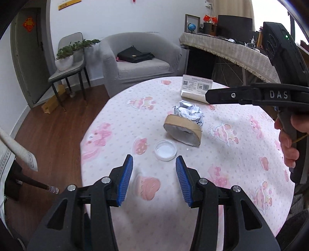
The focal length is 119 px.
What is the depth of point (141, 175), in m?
0.141
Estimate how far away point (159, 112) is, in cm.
22.7
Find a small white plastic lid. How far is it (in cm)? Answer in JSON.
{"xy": [165, 150], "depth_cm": 16.8}
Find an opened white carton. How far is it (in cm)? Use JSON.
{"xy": [197, 89], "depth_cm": 26.7}
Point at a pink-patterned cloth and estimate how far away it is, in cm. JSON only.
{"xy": [222, 174], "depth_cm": 13.8}
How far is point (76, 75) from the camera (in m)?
1.245
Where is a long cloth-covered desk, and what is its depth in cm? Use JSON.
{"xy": [232, 50], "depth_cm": 66.8}
